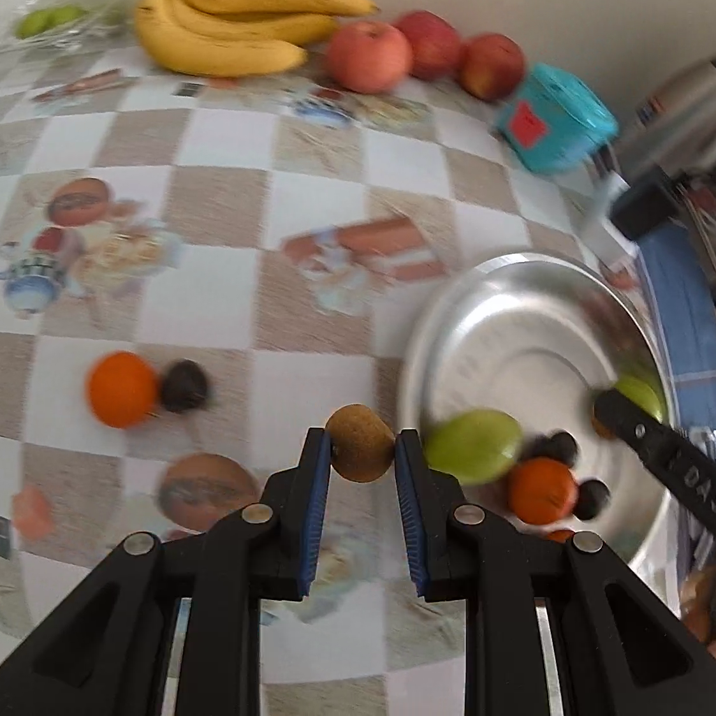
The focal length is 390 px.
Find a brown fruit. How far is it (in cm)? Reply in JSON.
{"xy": [361, 444], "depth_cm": 11.7}
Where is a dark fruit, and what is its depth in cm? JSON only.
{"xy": [183, 386], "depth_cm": 16.6}
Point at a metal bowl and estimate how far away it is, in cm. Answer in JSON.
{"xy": [517, 296], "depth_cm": 24.8}
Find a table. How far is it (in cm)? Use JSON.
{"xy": [224, 194], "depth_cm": 22.4}
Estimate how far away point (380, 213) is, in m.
0.248
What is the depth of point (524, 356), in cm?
24.3
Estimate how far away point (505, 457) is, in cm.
18.1
